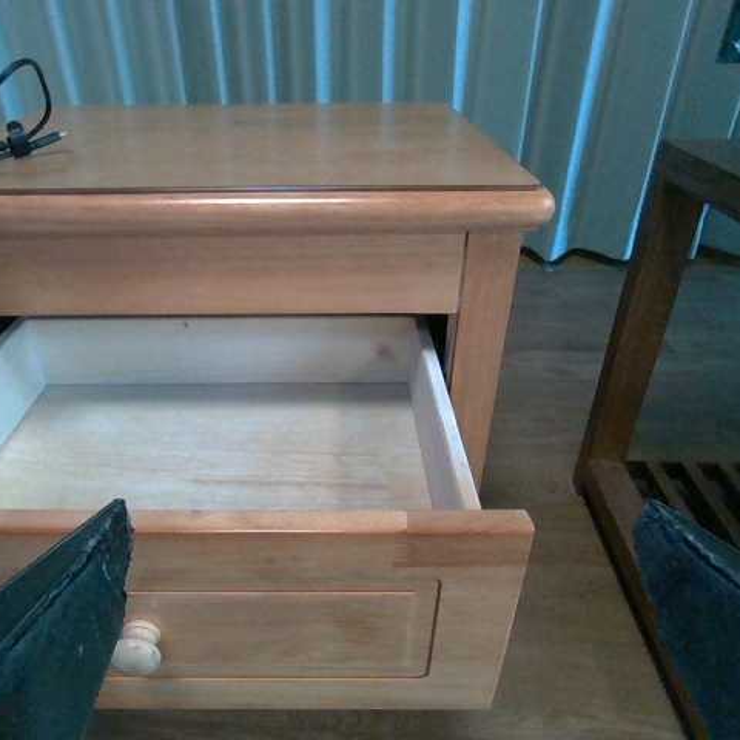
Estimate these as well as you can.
(1) Operator check: the round knob left or right of TCP?
Solution: left
(2) Up or down in my own frame, to aim at the round knob?
Solution: down
(3) Would moving the gripper 30 centimetres in its pointing direction leave it still before the round knob?
Solution: No
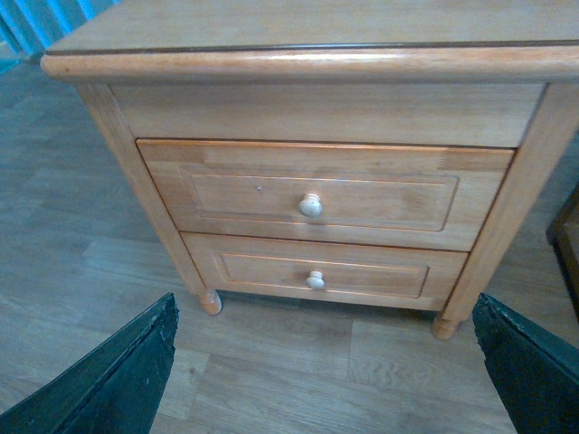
(4) Would moving the gripper 21 centimetres in its pointing direction leave it still before the round knob at (310, 205)?
Solution: Yes
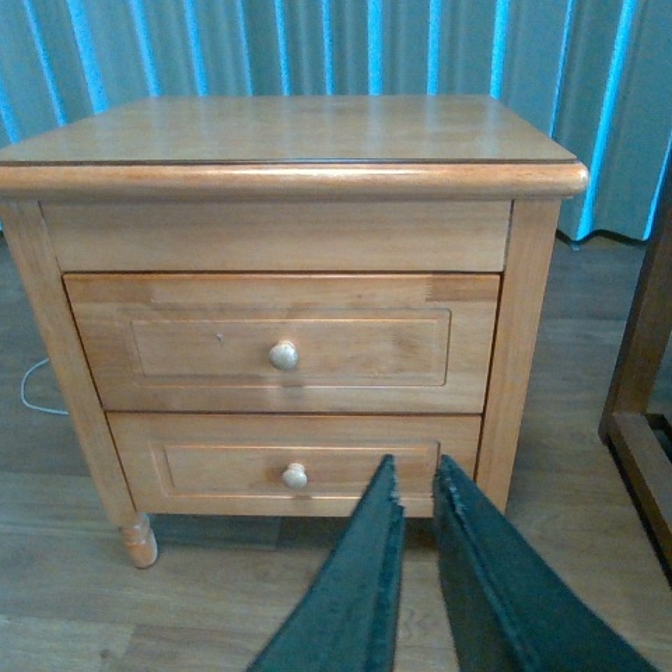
(5) Would moving the gripper 20 centimetres in its pointing direction leave it still before the round knob at (283, 356)?
Solution: Yes
